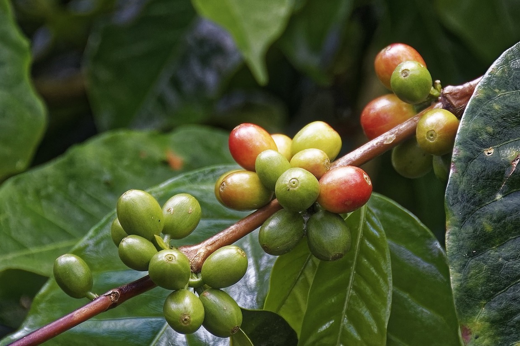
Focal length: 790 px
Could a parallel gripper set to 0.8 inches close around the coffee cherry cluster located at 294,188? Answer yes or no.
No.
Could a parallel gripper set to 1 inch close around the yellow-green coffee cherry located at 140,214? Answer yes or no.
Yes.
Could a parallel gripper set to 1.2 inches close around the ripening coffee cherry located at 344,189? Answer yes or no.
Yes.
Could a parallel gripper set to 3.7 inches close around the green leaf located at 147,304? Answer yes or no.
Yes.
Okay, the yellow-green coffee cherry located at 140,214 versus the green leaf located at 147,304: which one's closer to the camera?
I'd say the yellow-green coffee cherry.
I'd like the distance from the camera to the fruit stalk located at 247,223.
About 21.4 centimetres from the camera.
